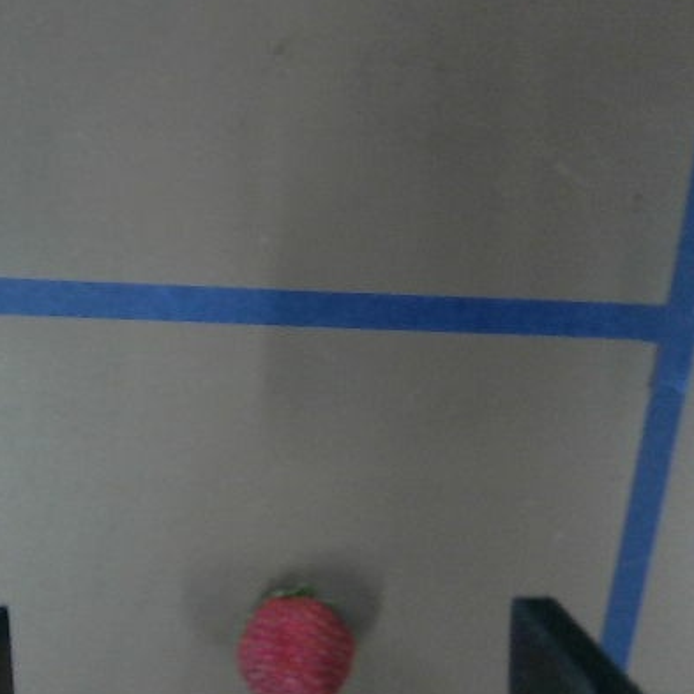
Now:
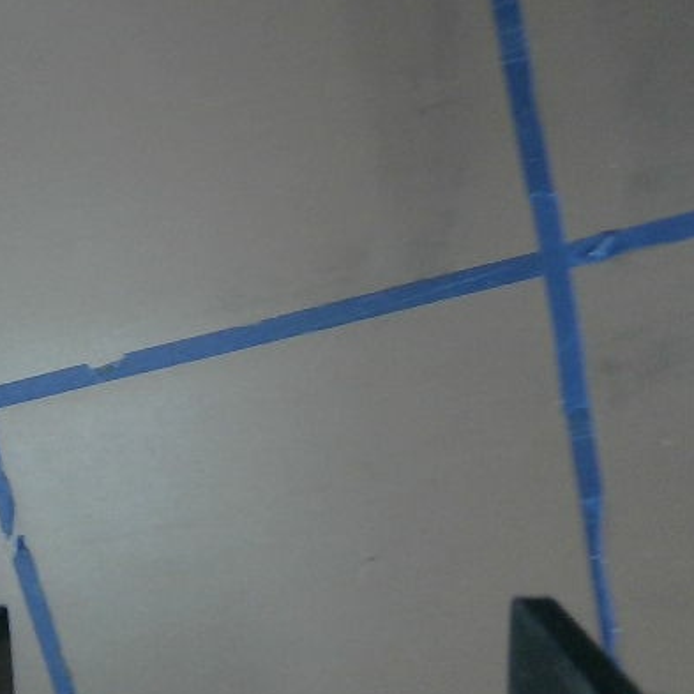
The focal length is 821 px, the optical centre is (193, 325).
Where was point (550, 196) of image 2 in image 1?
out of view
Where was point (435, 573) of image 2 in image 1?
out of view
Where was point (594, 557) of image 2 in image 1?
out of view
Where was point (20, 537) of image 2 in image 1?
out of view
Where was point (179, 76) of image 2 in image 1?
out of view
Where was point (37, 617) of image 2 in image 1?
out of view
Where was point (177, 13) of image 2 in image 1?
out of view
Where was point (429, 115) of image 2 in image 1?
out of view
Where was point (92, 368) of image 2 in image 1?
out of view
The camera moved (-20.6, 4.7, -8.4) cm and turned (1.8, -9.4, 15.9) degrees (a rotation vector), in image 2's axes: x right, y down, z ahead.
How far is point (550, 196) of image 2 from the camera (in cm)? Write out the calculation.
Same point in image 1: out of view, so can't triangulate
Depth by eye ≈ 31.2 cm
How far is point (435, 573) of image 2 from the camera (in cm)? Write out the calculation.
Same point in image 1: out of view, so can't triangulate
Depth by eye ≈ 35.1 cm
